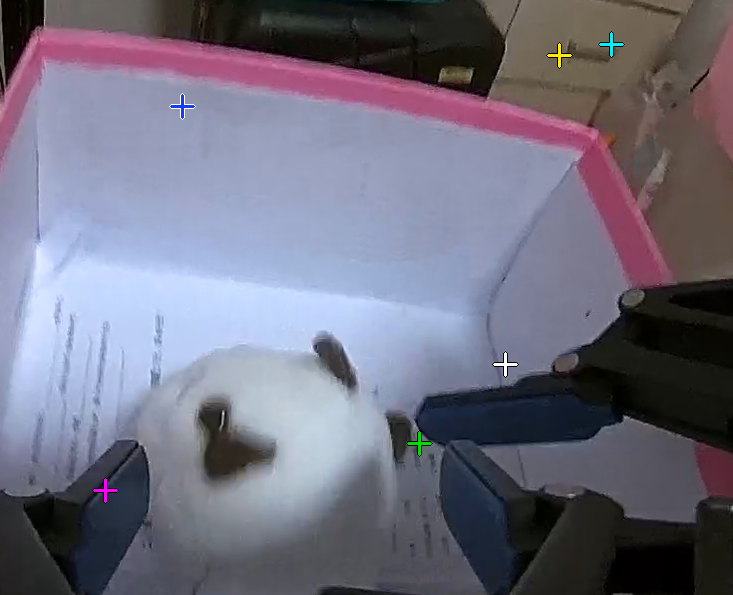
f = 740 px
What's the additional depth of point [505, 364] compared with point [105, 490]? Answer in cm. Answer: 19.3 cm
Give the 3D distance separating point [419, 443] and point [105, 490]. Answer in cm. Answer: 17.8 cm
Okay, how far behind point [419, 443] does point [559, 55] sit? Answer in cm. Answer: 88.7 cm
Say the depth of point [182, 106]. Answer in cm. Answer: 23.8 cm
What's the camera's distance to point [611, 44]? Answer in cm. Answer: 117.7 cm
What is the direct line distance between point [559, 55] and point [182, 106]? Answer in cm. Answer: 106.3 cm
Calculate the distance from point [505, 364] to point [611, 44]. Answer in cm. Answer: 104.6 cm
